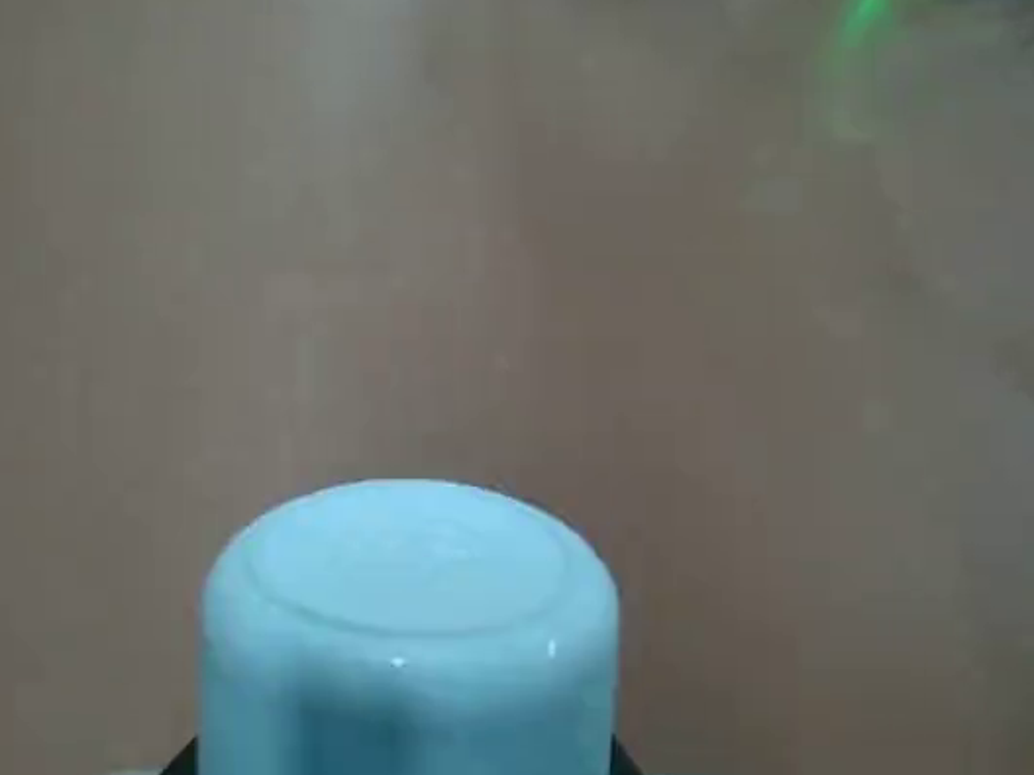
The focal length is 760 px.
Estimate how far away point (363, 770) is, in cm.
8.2
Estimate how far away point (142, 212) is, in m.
0.52
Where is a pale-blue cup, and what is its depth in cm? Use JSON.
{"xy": [411, 634], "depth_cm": 8.5}
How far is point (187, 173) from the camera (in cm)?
54.6
